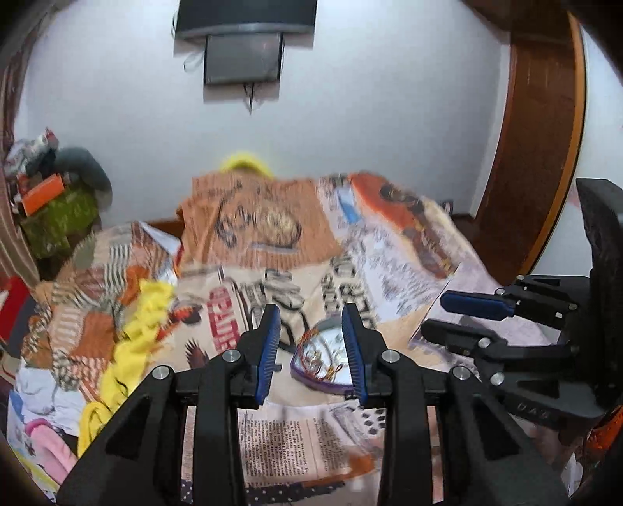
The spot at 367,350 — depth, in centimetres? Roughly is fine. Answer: About 9 cm
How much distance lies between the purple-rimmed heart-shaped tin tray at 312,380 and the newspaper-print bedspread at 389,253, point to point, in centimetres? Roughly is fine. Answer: About 31 cm
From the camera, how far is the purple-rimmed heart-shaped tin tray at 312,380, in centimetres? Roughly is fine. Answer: About 24 cm
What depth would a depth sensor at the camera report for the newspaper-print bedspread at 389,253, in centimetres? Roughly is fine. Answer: About 47 cm
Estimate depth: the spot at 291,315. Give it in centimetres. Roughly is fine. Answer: About 33 cm
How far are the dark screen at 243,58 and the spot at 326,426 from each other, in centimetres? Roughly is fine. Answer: About 138 cm
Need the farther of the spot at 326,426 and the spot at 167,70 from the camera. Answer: The spot at 167,70
